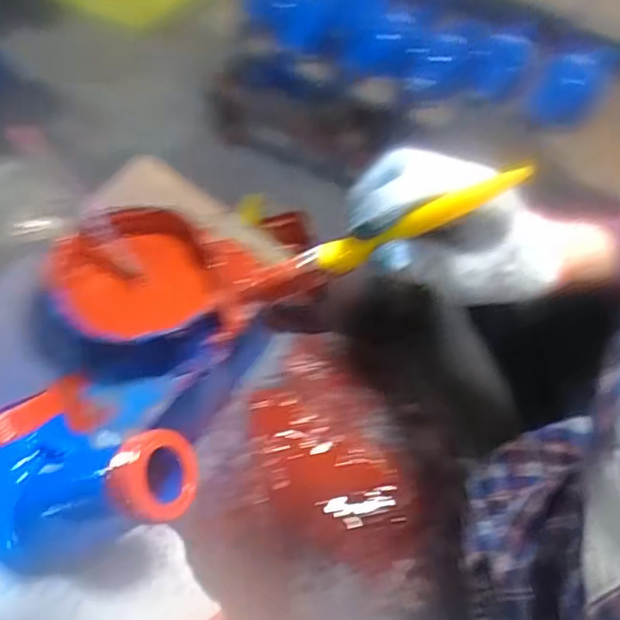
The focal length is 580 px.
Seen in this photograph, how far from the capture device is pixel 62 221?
1.08 m

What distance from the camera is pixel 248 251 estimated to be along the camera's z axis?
0.70 m

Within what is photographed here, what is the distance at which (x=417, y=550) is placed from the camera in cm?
73.6

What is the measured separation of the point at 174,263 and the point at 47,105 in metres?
0.78

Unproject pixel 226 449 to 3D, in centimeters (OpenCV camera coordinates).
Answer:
(-11.8, 19.5, 81.1)

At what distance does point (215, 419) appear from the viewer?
2.671ft

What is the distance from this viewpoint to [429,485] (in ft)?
2.55

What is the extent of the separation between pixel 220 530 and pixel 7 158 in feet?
2.80

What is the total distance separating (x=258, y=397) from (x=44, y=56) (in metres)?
0.90

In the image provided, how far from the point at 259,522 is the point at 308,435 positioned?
13.5 cm

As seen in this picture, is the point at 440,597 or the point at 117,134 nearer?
the point at 440,597

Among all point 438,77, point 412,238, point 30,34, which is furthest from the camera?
point 30,34

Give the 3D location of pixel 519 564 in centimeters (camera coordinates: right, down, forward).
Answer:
(14.6, 17.7, 40.1)

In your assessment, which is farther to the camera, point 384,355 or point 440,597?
point 384,355

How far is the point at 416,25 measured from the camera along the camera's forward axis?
2.781 feet

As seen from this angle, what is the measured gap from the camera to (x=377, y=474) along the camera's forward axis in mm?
787

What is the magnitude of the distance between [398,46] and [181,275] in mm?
495

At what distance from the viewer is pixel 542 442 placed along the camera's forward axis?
19.06 inches

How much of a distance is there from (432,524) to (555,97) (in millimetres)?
616

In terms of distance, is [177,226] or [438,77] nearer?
[177,226]

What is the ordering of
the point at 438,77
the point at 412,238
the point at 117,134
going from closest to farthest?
the point at 412,238 < the point at 438,77 < the point at 117,134

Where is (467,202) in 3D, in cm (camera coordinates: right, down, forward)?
(8.0, -5.4, 29.3)

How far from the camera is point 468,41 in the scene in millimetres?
819
